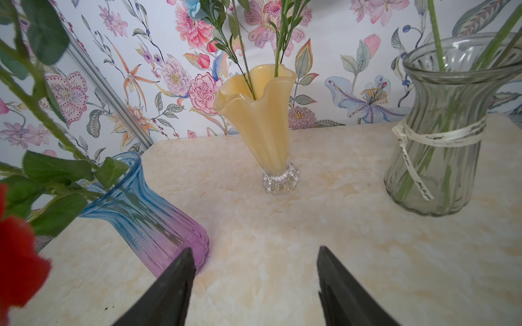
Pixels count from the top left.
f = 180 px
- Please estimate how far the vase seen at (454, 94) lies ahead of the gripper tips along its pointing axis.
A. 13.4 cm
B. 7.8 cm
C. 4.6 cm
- A
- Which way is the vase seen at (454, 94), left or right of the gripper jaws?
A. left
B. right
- B
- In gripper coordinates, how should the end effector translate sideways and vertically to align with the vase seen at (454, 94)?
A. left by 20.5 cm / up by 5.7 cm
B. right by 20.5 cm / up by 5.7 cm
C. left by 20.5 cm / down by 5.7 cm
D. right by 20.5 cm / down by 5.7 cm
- B
